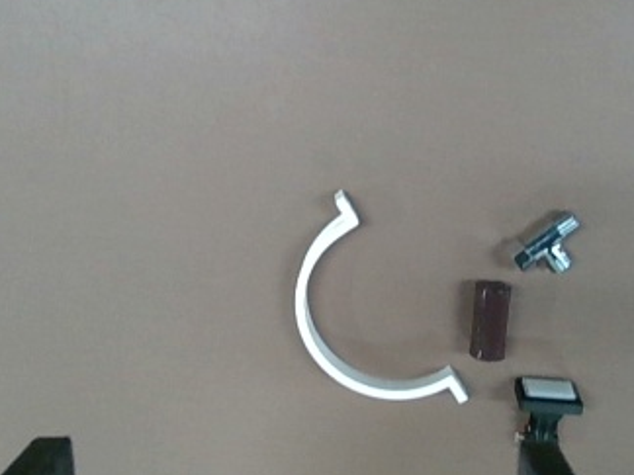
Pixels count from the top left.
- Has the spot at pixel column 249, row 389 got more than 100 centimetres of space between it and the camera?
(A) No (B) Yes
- A
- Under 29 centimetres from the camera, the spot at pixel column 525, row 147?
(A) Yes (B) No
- B
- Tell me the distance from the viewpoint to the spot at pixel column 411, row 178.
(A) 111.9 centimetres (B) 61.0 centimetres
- B
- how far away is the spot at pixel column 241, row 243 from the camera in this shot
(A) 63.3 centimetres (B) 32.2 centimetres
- A
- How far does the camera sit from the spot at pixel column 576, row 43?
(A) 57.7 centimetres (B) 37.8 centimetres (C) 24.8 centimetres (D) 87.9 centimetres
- A
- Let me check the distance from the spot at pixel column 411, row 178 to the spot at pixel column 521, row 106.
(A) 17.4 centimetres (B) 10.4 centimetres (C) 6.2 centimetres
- B
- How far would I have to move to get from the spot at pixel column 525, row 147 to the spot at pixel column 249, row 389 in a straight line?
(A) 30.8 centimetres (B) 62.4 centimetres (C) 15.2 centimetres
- A
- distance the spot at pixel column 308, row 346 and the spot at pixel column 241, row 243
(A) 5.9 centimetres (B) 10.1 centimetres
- B
